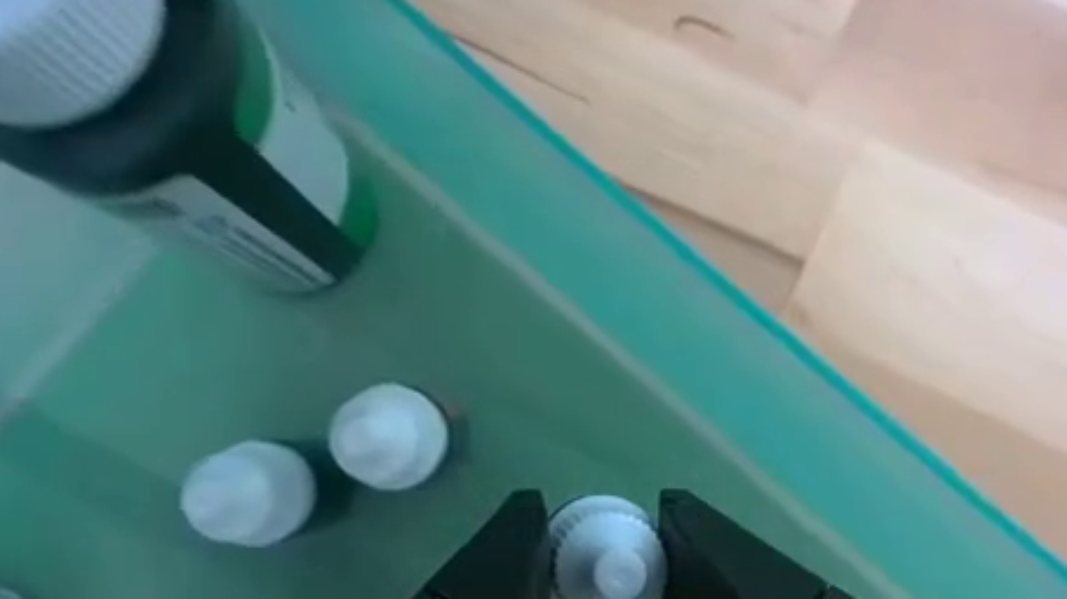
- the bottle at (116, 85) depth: 3 inches
